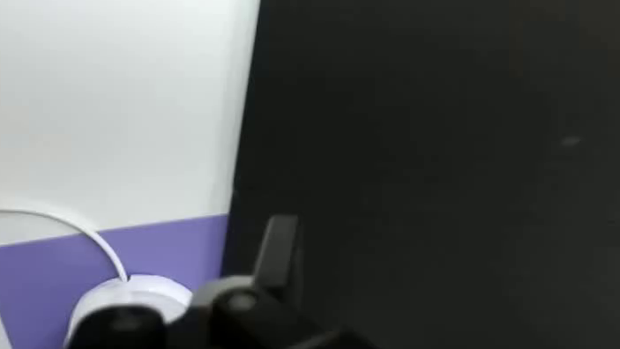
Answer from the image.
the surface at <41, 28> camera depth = 53.7 cm
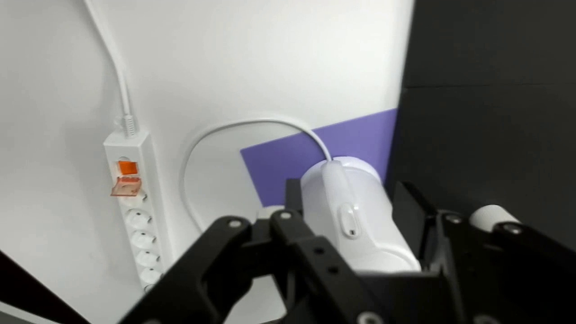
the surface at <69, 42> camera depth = 39.3 cm
